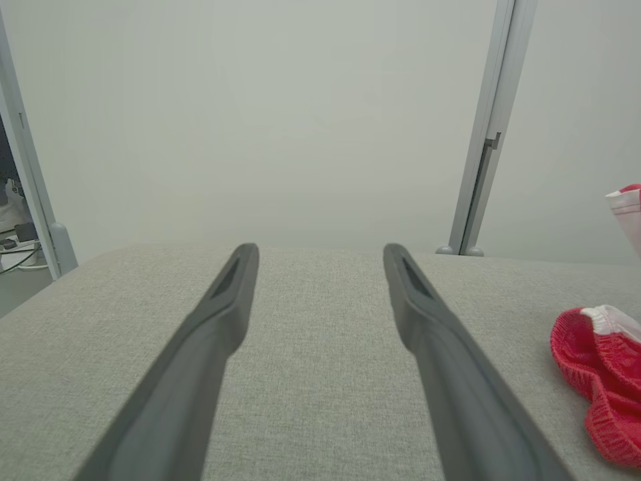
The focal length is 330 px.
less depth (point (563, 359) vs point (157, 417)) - Point (157, 417)
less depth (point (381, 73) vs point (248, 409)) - Point (248, 409)
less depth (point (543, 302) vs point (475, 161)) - Point (543, 302)
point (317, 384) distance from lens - 258 mm
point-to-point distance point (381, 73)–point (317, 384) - 575 mm
